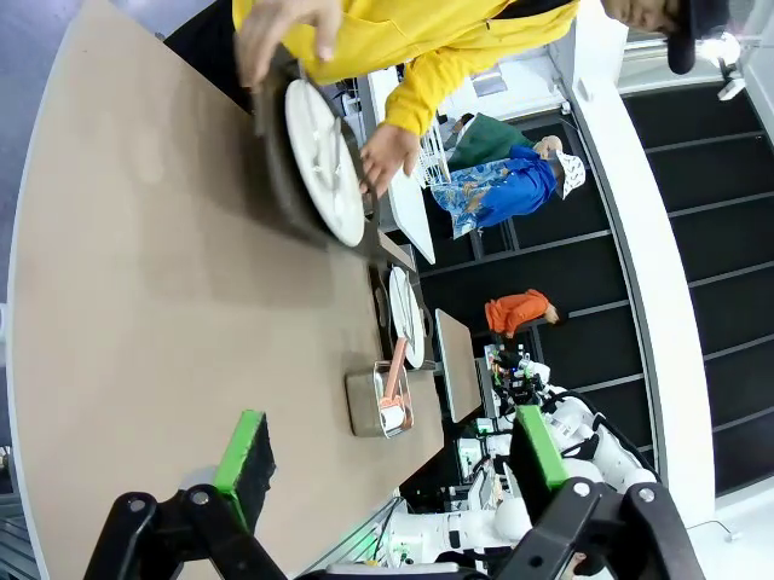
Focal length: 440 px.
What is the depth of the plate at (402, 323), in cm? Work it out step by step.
Real span ≈ 25.4 cm
Edges: (395, 267), (419, 367)
Apparent span = sqrt((419 - 395)^2 + (367 - 267)^2) = 103 px
Distance = focal length * real span / apparent span = 440 * 25.4 / 103 = 108.5 cm
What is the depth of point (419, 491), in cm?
209.1
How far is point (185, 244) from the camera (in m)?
0.401
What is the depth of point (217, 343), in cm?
41.8
